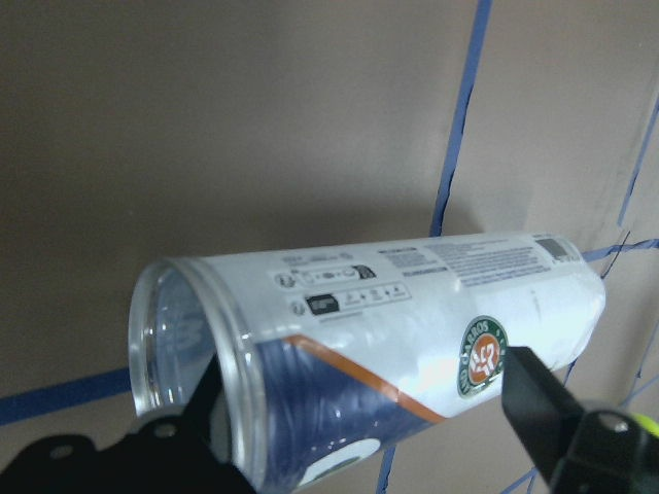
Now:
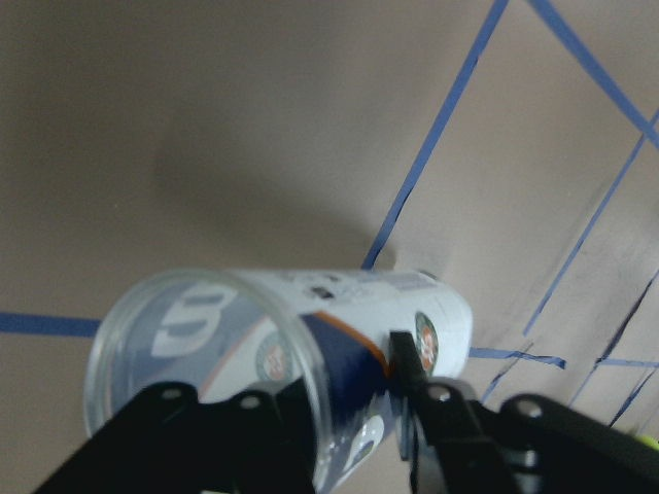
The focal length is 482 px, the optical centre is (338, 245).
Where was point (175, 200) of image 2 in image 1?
[201, 180]
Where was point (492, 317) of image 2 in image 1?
[585, 214]
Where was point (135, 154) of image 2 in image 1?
[131, 134]
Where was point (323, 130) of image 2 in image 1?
[354, 35]
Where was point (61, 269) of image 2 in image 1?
[91, 309]
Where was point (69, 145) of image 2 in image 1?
[42, 145]
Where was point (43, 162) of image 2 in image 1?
[16, 178]
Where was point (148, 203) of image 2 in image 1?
[170, 194]
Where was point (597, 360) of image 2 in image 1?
out of view
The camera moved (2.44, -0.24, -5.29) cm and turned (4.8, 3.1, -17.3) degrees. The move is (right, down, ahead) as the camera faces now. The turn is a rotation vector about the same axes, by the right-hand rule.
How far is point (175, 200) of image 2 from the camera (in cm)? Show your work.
Same point in image 1: (201, 180)
Lens distortion: small
With the camera's turn undone = (201, 180) rotated by (-4.8, -3.1, 17.3) degrees = (194, 178)
Parallax in y = 178 - 200 = -22 px
Pixels from centre = 178 - 245 = -67 px
Depth = (focal length * move down - pixels from centre * move ahead) / parallax = (482 * (-0.24) - (-67) * (-5.29)) / (-22) = (-115.68 - 354.43) / (-22) = -470.11 / (-22) = 21.4 cm
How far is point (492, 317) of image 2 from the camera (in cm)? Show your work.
Same point in image 1: (585, 214)
Lens distortion: small
With the camera's turn undone = (585, 214) rotated by (-4.8, -3.1, 17.3) degrees = (546, 323)
Parallax in x = 546 - 492 = 54 px
Pixels from centre = 546 - 338 = 208 px
Depth = (focal length * move right - pixels from centre * move ahead) / parallax = (482 * 2.44 - 208 * (-5.29)) / 54 = (1176.08 - (-1100.32)) / 54 = 2276.4 / 54 = 42.2 cm
